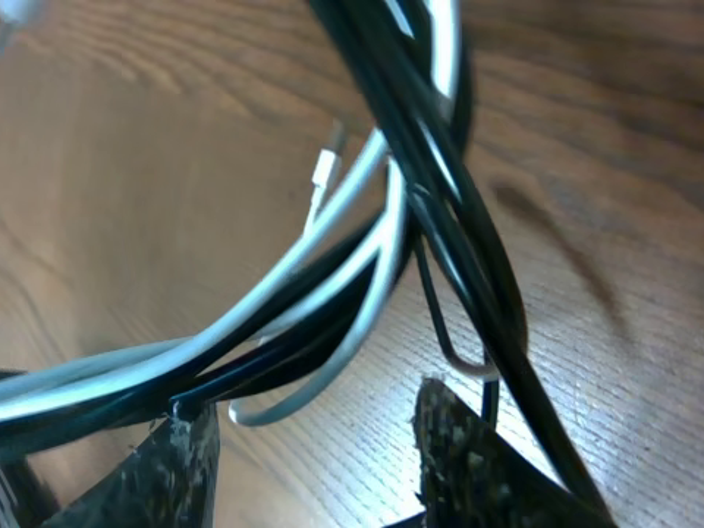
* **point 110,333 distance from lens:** 0.356m
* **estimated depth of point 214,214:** 0.290m
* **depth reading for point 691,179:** 0.163m
